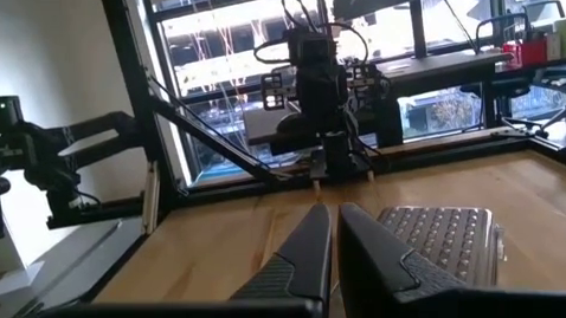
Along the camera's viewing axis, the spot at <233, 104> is 362.1 centimeters out.
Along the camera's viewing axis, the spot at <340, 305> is 39.1 centimeters out.
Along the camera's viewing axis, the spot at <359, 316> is 7.8 centimeters out.
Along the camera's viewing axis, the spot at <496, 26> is 334.5 centimeters out.
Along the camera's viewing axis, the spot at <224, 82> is 358.6 centimeters out.
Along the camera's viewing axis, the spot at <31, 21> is 310.7 centimeters out.
